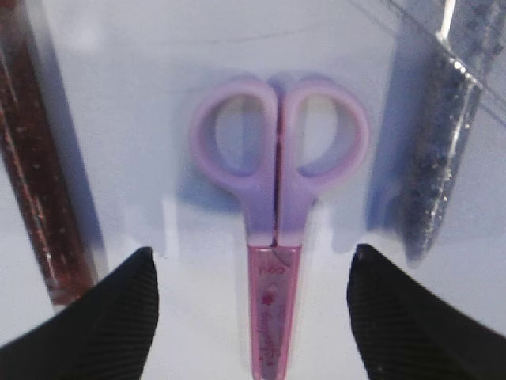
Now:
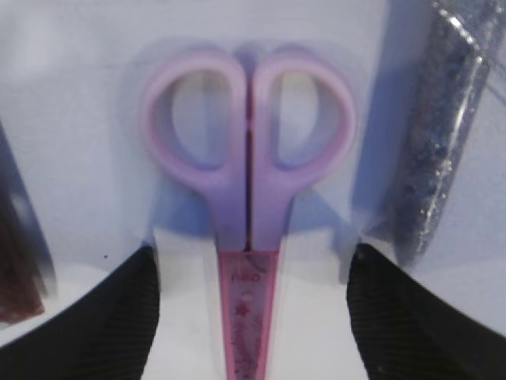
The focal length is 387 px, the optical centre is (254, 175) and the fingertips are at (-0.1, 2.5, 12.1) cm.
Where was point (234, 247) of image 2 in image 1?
[263, 243]
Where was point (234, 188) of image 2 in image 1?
[264, 191]
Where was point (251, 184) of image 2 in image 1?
[278, 188]
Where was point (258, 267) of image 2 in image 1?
[283, 261]
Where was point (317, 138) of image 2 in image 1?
[336, 150]
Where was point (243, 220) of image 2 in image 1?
[272, 219]
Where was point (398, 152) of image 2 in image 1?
[407, 163]
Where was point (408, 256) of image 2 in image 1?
[415, 251]
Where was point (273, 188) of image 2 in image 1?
[297, 192]
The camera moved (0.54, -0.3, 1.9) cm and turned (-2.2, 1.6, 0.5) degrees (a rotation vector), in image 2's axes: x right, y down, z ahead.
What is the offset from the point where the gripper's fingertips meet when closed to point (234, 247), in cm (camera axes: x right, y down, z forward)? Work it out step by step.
Match in image 1: (263, 243)
Lens distortion: small
Without the rotation = (263, 243) rotated by (2.2, -1.6, -0.5) degrees = (253, 228)
Parallax in x = 253 − 234 = 19 px
Pixels from centre = 253 − 254 = -1 px
Depth = (focal length × move right − pixels from centre × move ahead) / parallax = (387 × 0.54 − (-1) × 1.9) / 19 = (208.98 − (-1.9)) / 19 = 210.88 / 19 = 11.1 cm
Right of the camera = (x − centre x) × depth / focal length = (234 − 254) × 11.1 / 387 = -0.6 cm
Down from the camera = (y − centre y) × depth / focal length = (247 − 175) × 11.1 / 387 = 2.1 cm
Offset = (right, down, depth) − fingertips = (-0.6, 2.1, 11.1) − (-0.1, 2.5, 12.1) = (-0.5, -0.4, -1.0) cm
If I closed now, would that point be between the fingertips? yes
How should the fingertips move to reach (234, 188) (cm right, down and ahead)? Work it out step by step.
Match in image 1: (264, 191)
Lens distortion: small
Without the rotation = (264, 191) rotated by (2.2, -1.6, -0.5) degrees = (253, 176)
Parallax in x = 253 − 234 = 19 px
Pixels from centre = 253 − 254 = -1 px
Depth = (focal length × move right − pixels from centre × move ahead) / parallax = (387 × 0.54 − (-1) × 1.9) / 19 = (208.98 − (-1.9)) / 19 = 210.88 / 19 = 11.1 cm
Right of the camera = (x − centre x) × depth / focal length = (234 − 254) × 11.1 / 387 = -0.6 cm
Down from the camera = (y − centre y) × depth / focal length = (188 − 175) × 11.1 / 387 = 0.4 cm
Offset = (right, down, depth) − fingertips = (-0.6, 0.4, 11.1) − (-0.1, 2.5, 12.1) = (-0.5, -2.1, -1.0) cm
If I closed now, would that point be between the fingertips? no
